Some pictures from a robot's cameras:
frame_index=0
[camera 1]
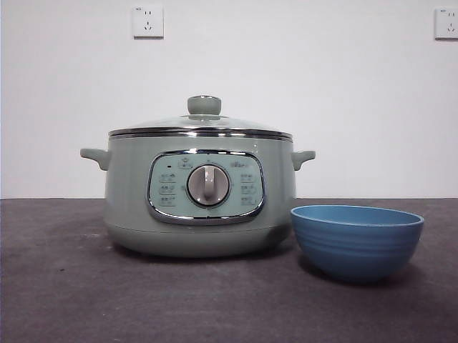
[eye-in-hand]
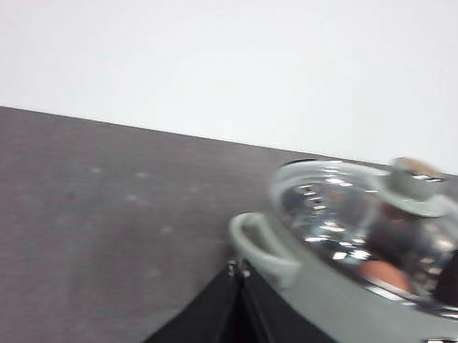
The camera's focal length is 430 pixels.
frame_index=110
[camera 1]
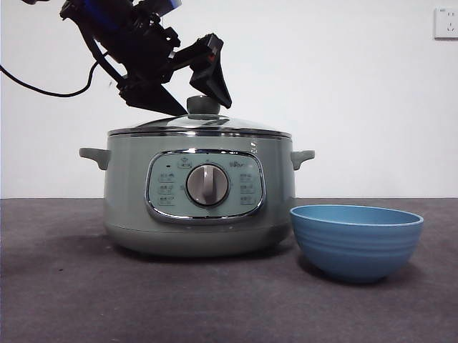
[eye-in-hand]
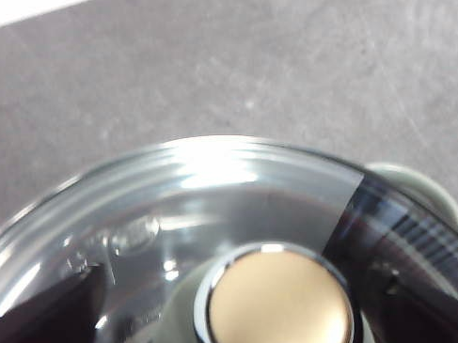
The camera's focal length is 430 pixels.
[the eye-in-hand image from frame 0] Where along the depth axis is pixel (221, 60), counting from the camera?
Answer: ~80.0 centimetres.
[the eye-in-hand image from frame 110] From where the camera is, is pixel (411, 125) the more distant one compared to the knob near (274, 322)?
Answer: Yes.
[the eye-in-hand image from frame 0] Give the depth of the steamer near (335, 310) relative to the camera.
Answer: ~30.3 centimetres.
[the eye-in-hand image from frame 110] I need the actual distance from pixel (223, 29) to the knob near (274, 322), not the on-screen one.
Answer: ~49.1 centimetres.
